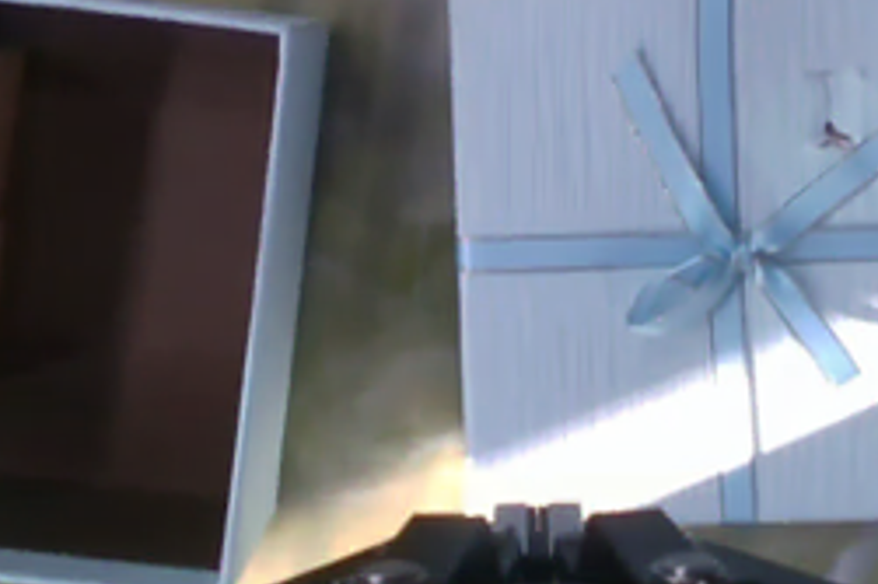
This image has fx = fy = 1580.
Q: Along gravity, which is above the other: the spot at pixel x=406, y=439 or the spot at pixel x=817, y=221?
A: The spot at pixel x=817, y=221.
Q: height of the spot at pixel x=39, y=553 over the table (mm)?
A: 41 mm.
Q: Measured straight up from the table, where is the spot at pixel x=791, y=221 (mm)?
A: 38 mm.
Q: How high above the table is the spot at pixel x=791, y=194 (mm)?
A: 36 mm.
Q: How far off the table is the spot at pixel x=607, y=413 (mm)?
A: 32 mm.
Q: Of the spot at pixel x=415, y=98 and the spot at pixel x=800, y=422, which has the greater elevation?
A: The spot at pixel x=800, y=422.
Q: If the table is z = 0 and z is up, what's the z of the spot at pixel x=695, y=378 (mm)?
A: 33 mm.
